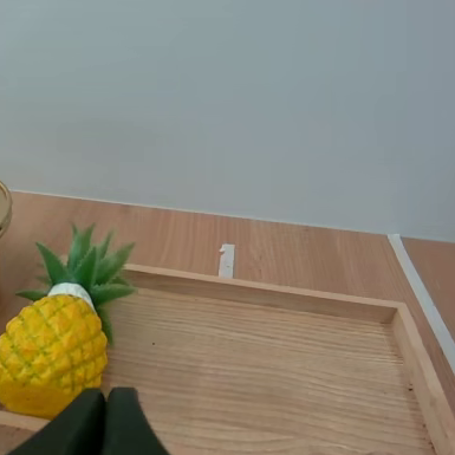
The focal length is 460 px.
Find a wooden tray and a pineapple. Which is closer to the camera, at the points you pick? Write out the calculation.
Wooden tray: at (297, 400), depth: about 27.2 cm
Pineapple: at (51, 352), depth: about 21.9 cm
Comparison: 21.9 < 27.2
Closer: pineapple
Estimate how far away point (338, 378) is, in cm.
28.7
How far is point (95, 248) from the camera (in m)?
0.290
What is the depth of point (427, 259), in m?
0.426
